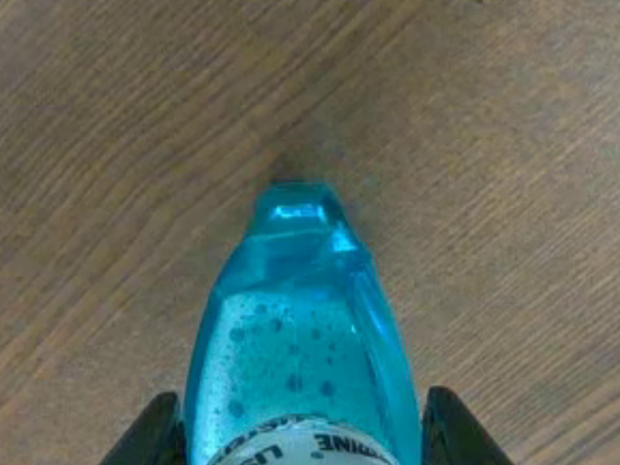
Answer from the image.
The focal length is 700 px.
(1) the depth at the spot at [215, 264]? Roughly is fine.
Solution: Close to 25 cm.
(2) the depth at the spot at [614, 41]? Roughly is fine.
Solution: Close to 21 cm.
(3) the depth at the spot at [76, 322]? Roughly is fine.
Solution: Close to 26 cm.
